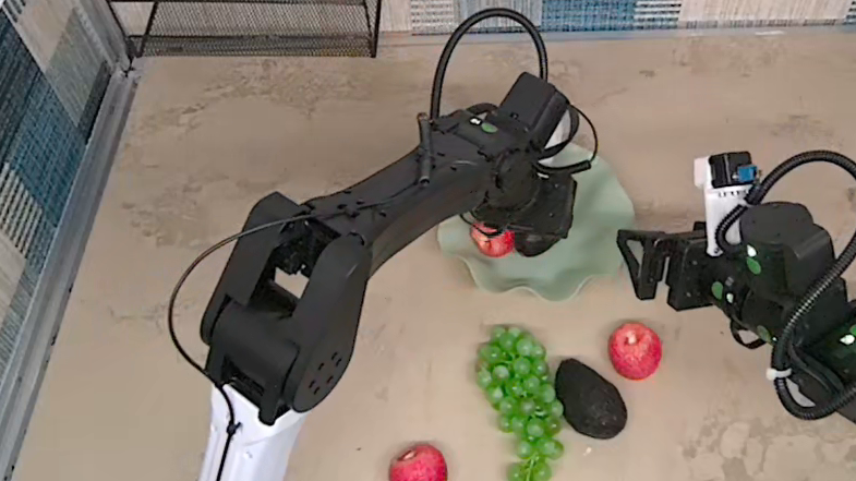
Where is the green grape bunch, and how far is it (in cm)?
(517, 380), 86.8 cm
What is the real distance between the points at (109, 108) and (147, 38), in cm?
16.7
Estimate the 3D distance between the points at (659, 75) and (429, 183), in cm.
62.5
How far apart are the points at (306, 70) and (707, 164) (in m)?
0.652
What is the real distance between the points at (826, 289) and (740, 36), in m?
0.676
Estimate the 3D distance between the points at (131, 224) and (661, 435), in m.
0.684
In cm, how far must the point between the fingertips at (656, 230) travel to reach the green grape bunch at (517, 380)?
21.4
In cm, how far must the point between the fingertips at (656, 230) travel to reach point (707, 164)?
12.1
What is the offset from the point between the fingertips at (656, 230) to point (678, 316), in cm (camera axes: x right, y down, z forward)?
4.5, 11.3, 9.9
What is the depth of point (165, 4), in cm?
118.9
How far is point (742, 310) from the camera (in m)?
0.708
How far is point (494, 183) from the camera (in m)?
0.739
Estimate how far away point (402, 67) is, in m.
1.203
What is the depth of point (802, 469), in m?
0.841
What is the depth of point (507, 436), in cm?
84.9
